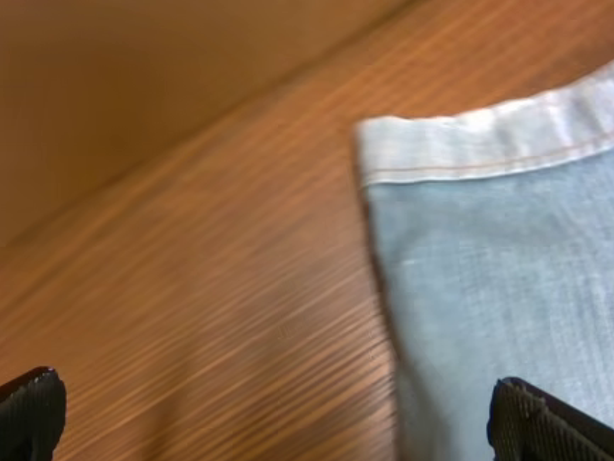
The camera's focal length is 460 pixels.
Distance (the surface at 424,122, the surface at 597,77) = 9.0 centimetres.
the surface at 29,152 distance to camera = 20.1 centimetres.
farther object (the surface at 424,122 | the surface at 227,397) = The surface at 424,122.
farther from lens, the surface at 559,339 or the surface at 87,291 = The surface at 87,291.
